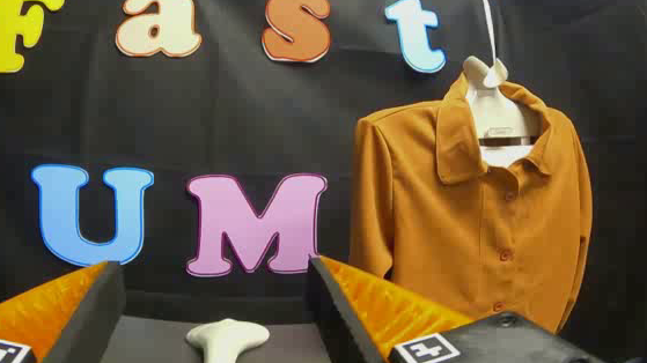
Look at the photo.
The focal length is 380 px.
distance camera the spot at (x=348, y=83)
A) 497.0 cm
B) 229.3 cm
C) 105.8 cm
Answer: C)
Give me the depth of the spot at (x=511, y=154).
A) 53.4 cm
B) 17.4 cm
C) 30.5 cm
D) 93.8 cm
Answer: A)
is the spot at (x=207, y=201) further away than 200 cm from cam
A) No
B) Yes
Answer: A)
What is the distance between the spot at (x=9, y=118) and the spot at (x=207, y=201), measured point to point?
A) 91.9 cm
B) 40.0 cm
C) 60.6 cm
D) 26.4 cm
Answer: C)
